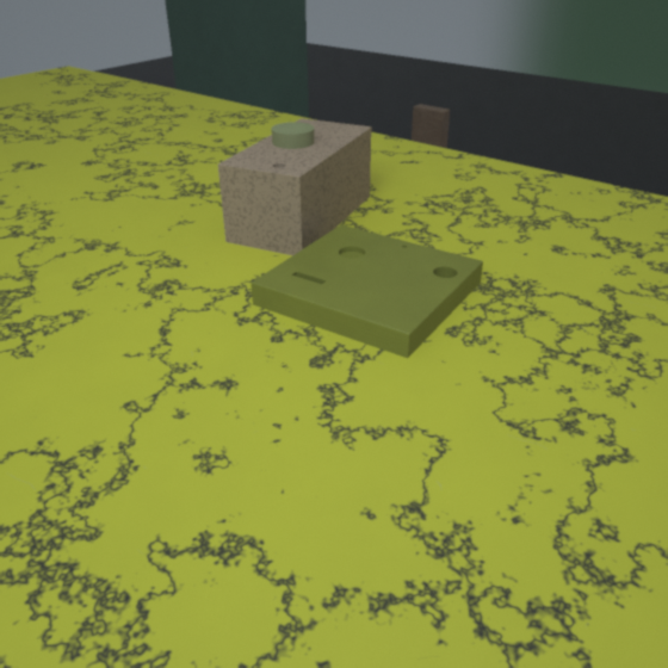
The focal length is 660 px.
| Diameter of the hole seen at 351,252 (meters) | 0.02 metres |
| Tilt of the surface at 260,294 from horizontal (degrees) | 90° |
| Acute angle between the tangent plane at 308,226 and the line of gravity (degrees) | 0° |
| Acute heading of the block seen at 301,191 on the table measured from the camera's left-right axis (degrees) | 65° |
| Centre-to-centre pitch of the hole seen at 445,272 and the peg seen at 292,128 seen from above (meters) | 0.21 metres |
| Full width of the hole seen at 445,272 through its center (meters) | 0.02 metres |
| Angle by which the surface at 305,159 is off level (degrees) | 0° |
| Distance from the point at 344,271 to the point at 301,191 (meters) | 0.09 metres |
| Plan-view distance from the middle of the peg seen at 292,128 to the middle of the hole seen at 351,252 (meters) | 0.14 metres |
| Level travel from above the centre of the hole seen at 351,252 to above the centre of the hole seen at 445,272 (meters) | 0.08 metres |
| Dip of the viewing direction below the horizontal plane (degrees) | 33° |
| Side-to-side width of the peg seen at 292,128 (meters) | 0.04 metres |
